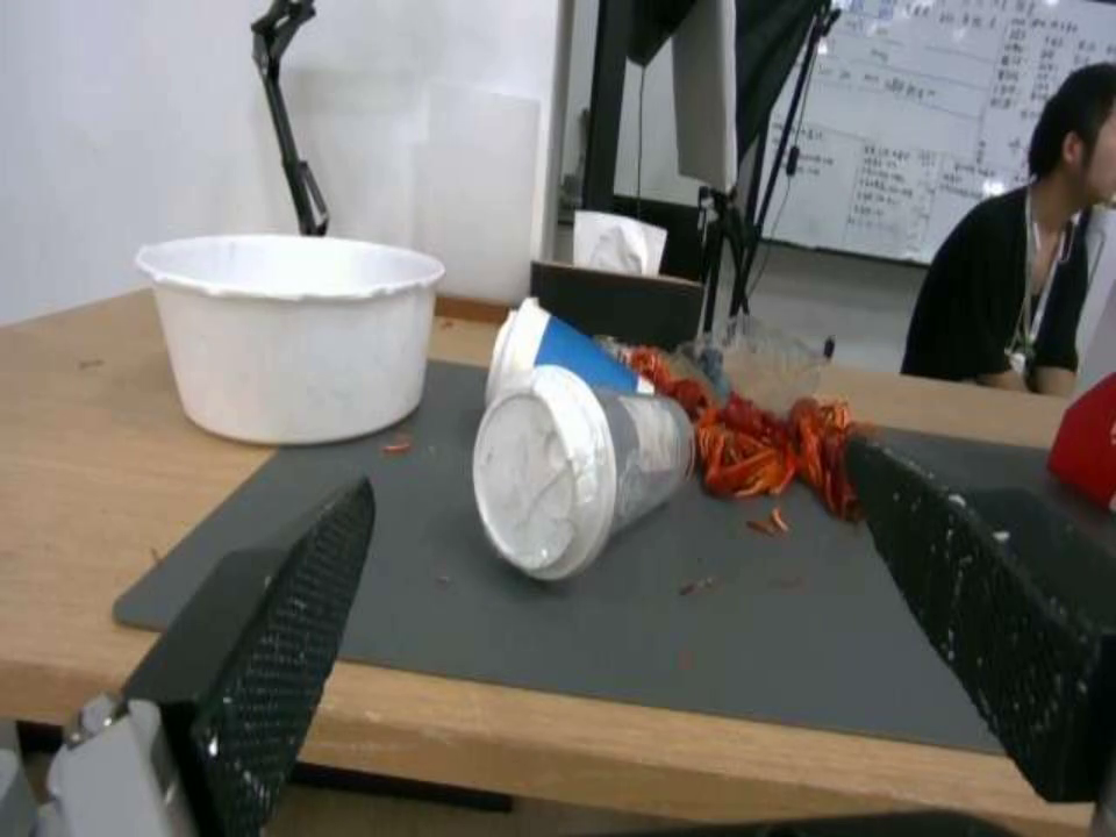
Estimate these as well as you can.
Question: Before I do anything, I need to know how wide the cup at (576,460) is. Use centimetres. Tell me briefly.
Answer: Best guess: 11.8 cm.

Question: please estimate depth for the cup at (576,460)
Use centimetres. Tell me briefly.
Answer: It's about 28.1 cm away.

